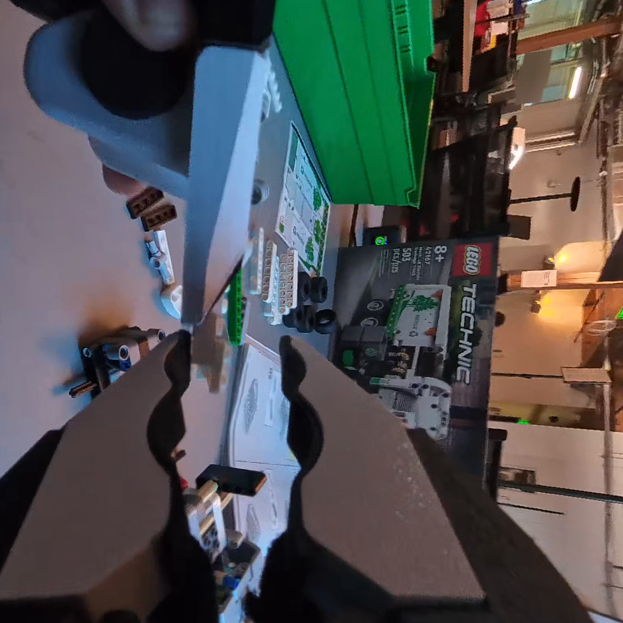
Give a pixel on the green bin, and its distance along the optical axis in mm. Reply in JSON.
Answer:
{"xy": [353, 57], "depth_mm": 434}

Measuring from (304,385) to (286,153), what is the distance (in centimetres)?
38.9

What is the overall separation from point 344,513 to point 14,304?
17.0 cm

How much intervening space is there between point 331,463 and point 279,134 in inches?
16.13

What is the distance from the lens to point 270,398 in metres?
0.413

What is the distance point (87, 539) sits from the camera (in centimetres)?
6.1

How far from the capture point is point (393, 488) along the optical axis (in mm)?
79

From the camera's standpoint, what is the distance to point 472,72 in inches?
194.55

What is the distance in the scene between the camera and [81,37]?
114 millimetres

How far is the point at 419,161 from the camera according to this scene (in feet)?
2.020

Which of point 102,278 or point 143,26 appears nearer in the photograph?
point 143,26

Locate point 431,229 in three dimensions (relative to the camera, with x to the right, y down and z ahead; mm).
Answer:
(415, -270, 1791)

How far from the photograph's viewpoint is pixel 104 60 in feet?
0.368

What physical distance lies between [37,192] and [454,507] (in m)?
0.202

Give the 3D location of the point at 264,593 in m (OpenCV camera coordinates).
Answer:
(-0.029, 0.179, 0.253)

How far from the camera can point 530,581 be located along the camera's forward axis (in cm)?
6.5
